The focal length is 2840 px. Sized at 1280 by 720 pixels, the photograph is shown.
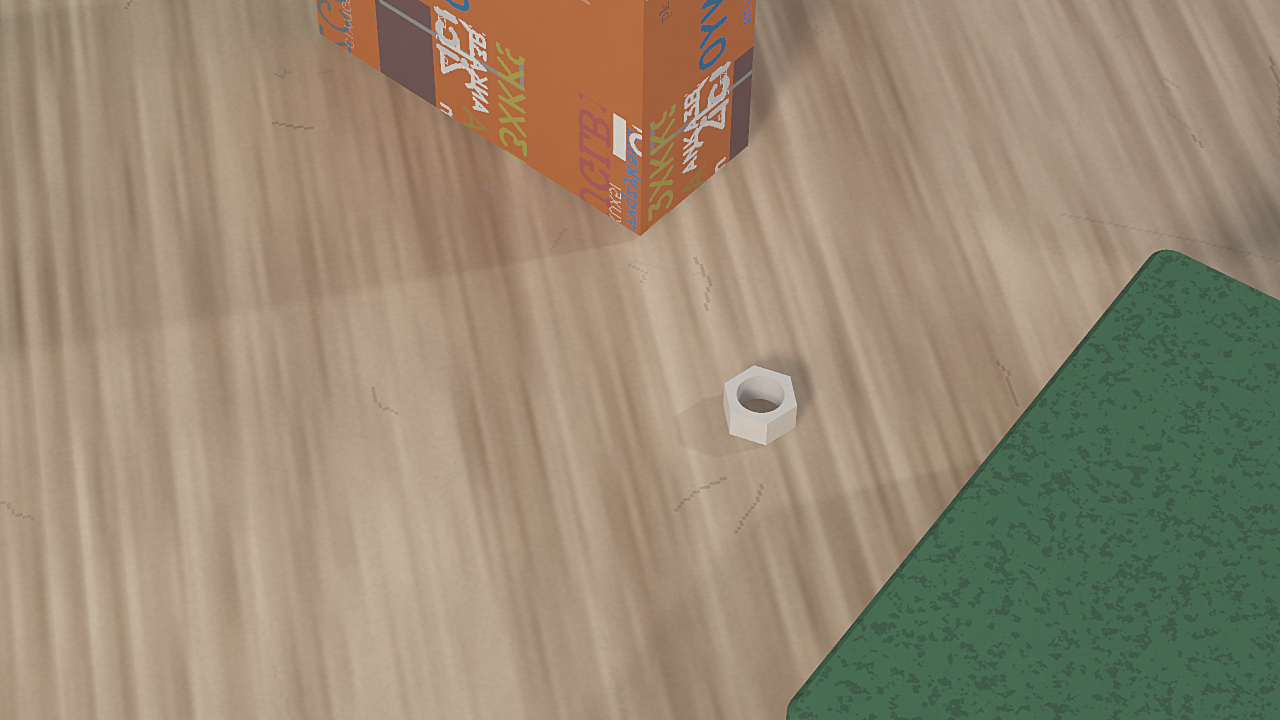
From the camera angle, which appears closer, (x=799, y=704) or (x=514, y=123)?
(x=799, y=704)

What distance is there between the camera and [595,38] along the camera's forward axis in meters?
0.410

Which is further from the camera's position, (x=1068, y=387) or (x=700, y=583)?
(x=700, y=583)

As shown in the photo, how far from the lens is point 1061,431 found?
0.360 meters

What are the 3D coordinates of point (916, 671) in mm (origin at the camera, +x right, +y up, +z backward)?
(33, -37, -336)

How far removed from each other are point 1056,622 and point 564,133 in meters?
0.127

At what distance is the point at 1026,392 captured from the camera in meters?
0.415

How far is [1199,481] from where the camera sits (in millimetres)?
355

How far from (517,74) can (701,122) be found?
29 mm

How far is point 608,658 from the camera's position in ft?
1.257

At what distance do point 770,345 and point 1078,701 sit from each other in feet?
0.335

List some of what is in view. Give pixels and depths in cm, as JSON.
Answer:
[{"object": "nut", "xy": [765, 389], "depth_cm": 41.2}]

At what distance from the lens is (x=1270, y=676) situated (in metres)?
0.336

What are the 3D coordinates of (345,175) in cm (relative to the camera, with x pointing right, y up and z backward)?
(-4.6, 2.9, -44.2)

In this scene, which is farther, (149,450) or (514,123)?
(514,123)

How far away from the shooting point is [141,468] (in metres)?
0.404

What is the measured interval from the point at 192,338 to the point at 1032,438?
13.1 centimetres

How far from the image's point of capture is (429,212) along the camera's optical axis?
437mm
